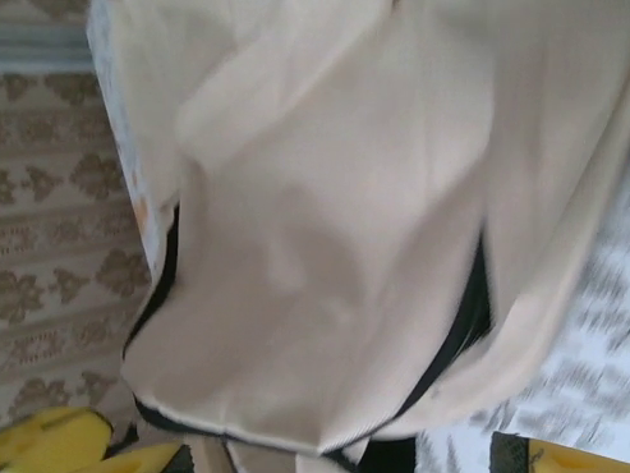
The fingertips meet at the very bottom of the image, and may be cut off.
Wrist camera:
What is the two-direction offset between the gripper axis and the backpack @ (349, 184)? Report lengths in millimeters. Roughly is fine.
Right 4 millimeters / up 14 millimeters.
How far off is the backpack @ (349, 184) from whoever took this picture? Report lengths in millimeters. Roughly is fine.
Around 221 millimeters.
